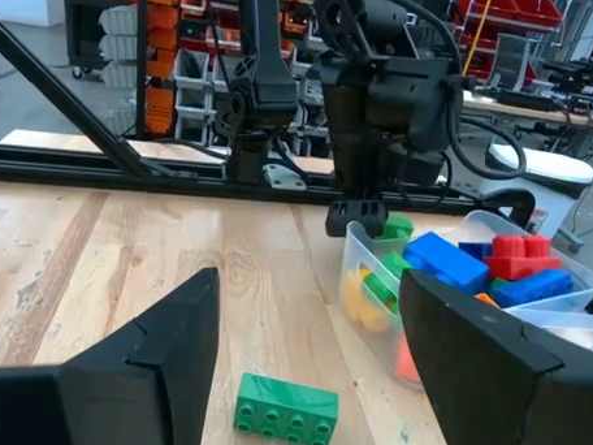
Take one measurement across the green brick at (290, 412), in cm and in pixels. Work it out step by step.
Physical size ~ 6.3 cm
Opposite edges: (236, 400), (335, 422)
Apparent size = sqrt((335 - 236)**2 + (422 - 400)**2) = 101 px
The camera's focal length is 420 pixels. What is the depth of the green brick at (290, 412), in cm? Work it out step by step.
Distance = focal length * physical size / apparent size = 420 * 6.3 / 101 = 26.2 cm
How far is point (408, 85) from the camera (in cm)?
34.4
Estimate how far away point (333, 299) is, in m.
0.410
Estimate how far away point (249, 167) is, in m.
0.560
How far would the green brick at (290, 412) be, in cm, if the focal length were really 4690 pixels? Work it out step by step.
Distance = focal length * physical size / apparent size = 4690 * 6.3 / 101 = 292.5 cm
